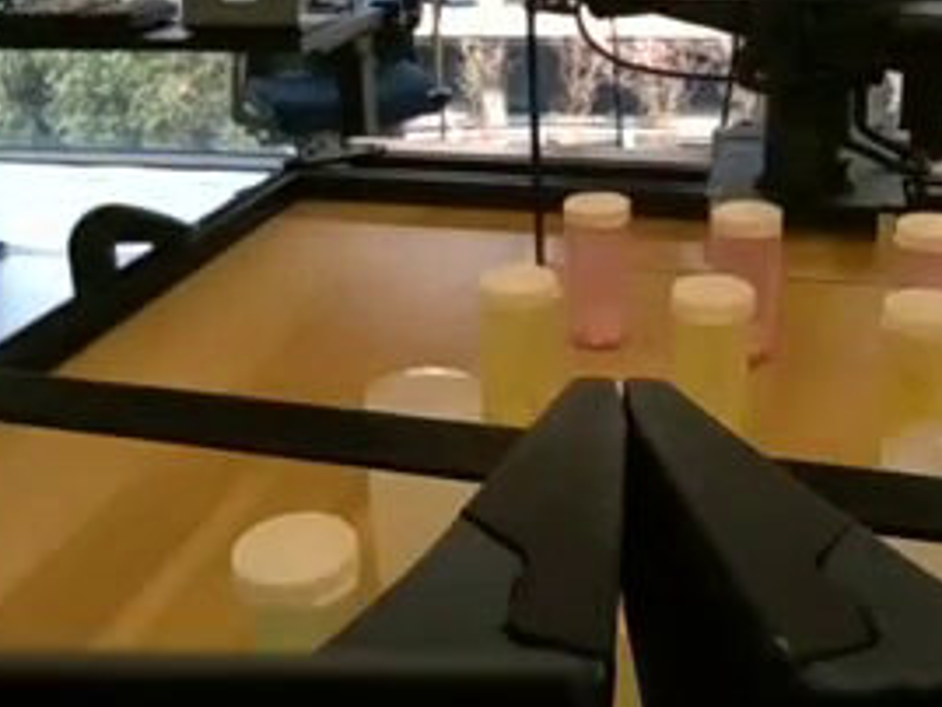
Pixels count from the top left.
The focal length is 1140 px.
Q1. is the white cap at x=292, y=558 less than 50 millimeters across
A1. yes

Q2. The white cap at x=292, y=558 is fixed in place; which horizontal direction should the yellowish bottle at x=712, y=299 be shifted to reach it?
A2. left

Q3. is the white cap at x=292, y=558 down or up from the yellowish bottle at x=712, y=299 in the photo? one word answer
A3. down

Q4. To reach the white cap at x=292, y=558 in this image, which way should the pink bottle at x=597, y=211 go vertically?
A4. down

